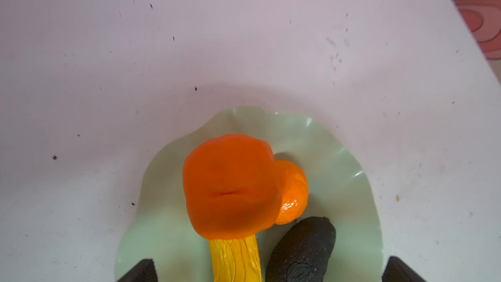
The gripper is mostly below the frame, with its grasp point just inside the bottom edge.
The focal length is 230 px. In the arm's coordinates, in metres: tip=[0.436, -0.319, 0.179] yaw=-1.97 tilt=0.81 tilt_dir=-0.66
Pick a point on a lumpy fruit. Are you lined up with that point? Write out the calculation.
Lumpy fruit: at (229, 186)
Where the gripper would land if it went straight down: (229, 247)
Offset right in the picture ≈ -0.010 m
Offset up in the picture ≈ 0.041 m
Picture right, in the arm's axes = (cos(yaw), sin(yaw)) = (cos(-1.97), sin(-1.97)) = (-0.389, -0.921)
Picture up, in the arm's axes = (-sin(yaw), cos(yaw)) = (0.921, -0.389)
Move = offset right × picture right + offset up × picture up = -0.010 × (-0.389, -0.921) + 0.041 × (0.921, -0.389) = (0.042, -0.007) m
Goal = tip + move = (0.436, -0.319) + (0.042, -0.007) = (0.478, -0.326) m
Distance to move = √(0.042² + (-0.007)²) = 0.043 m
Lined up (within 0.02 m)? 0.043 ≥ 0.02, so no
